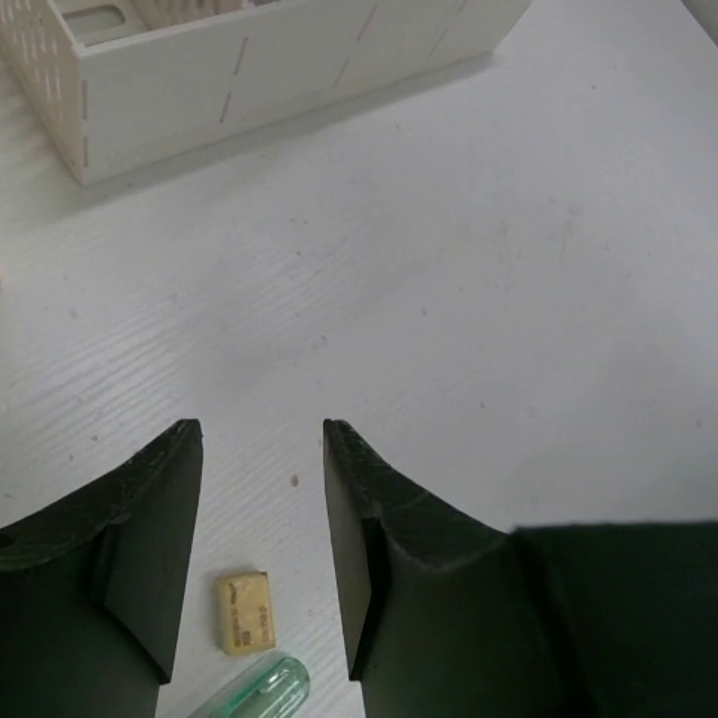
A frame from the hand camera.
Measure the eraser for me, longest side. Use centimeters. It measures roughly 3.3 centimeters.
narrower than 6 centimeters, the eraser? yes
